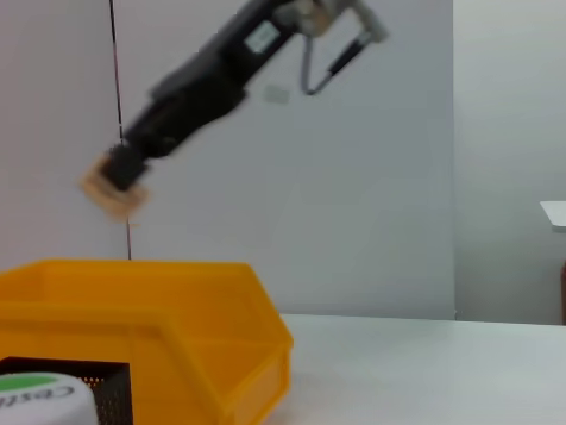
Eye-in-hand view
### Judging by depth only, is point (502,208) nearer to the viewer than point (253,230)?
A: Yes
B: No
B: No

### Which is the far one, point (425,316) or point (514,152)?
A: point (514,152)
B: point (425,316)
A: point (514,152)

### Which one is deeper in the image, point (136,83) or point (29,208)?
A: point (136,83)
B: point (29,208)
A: point (136,83)

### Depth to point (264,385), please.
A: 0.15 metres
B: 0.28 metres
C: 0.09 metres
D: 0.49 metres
D: 0.49 metres

